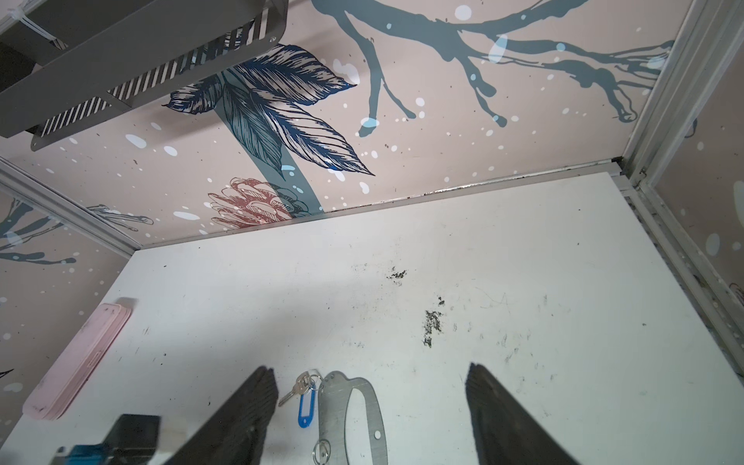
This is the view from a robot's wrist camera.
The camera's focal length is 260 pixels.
(1) Give me the depth of the blue tag seen at [303, 420]. Answer in a sentence.
Solution: Its depth is about 35.0 centimeters.
(2) What distance is the silver key from the robot's fingertips? Tell me briefly.
Solution: Something like 33.7 centimeters.
(3) If the gripper were to line up with the blue tag seen at [303, 420], would it shift left or right? Tell me briefly.
Solution: Left, I think.
